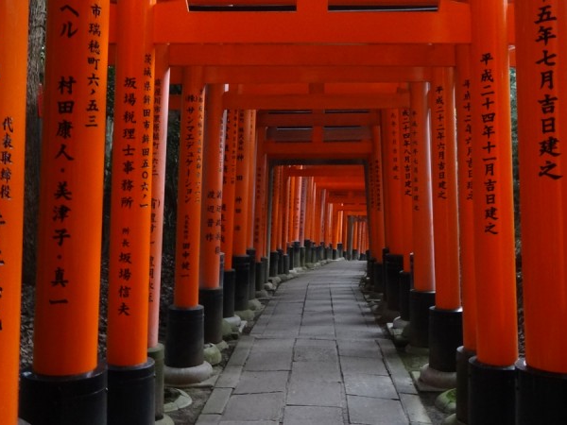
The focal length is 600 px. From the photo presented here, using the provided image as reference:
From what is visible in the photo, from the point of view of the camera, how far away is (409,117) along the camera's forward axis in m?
7.02

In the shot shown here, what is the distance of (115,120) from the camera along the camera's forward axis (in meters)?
3.91

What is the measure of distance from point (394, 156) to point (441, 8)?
4565 millimetres

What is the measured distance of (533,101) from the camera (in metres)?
2.89

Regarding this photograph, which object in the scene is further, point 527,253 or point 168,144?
point 168,144

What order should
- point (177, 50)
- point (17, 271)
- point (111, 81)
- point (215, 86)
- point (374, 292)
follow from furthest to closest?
point (374, 292) > point (111, 81) > point (215, 86) > point (177, 50) > point (17, 271)

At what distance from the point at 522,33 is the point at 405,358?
13.3ft

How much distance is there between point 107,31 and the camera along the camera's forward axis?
2999 mm

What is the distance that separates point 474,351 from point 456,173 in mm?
1759

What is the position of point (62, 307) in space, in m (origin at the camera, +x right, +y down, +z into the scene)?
(-1.04, 0.45, 2.81)

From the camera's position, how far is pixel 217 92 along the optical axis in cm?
677

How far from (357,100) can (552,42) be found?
4.61 m

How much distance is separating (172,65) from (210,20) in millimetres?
726

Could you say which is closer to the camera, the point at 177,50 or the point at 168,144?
the point at 177,50

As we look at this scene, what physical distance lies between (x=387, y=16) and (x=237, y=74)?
6.54 feet

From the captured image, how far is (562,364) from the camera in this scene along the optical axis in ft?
9.13

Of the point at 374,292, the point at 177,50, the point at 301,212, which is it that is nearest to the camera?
the point at 177,50

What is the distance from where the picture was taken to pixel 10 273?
2.00 m

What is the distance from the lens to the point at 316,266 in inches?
821

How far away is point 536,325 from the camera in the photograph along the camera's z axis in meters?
2.86

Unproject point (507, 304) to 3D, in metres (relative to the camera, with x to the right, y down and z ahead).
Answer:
(1.34, 0.55, 3.58)

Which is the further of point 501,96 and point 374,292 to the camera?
point 374,292

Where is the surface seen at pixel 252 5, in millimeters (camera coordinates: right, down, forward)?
(-274, -1848, 5321)
